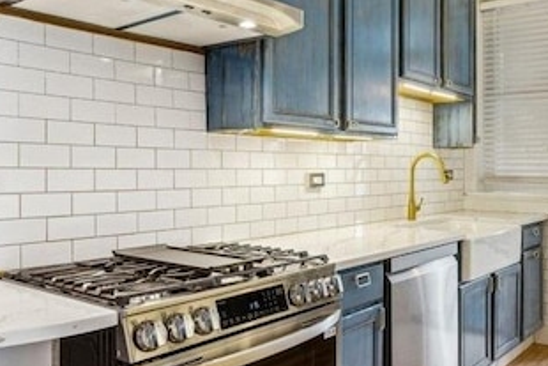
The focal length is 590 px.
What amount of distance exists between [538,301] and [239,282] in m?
2.96

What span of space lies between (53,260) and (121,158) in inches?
17.4

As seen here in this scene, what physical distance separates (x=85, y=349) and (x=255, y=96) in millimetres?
1197

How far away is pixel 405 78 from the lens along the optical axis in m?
3.27

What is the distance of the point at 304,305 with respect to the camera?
1.99 metres

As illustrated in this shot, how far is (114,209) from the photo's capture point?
235 cm

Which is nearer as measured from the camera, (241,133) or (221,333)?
(221,333)

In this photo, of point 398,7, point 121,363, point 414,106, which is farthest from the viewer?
point 414,106

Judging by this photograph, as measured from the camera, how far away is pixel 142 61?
7.99 ft

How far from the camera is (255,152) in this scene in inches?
114

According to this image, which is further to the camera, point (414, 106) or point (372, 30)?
point (414, 106)

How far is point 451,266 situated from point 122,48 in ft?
5.98

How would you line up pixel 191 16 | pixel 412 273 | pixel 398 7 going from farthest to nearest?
1. pixel 398 7
2. pixel 412 273
3. pixel 191 16

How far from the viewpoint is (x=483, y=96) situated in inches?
171

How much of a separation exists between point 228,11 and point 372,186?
6.23 ft

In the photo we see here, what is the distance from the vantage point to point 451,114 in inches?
161

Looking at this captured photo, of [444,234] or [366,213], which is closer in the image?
[444,234]

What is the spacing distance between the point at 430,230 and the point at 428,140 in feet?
3.86

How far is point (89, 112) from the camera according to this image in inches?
89.6

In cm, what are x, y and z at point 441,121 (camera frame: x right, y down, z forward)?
(122, -45, 415)

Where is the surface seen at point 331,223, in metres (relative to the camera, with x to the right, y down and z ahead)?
(0.33, 0.23, 3.34)

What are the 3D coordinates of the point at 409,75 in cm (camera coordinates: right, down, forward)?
(78, -62, 330)

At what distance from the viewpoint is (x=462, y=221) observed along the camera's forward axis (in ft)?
12.0
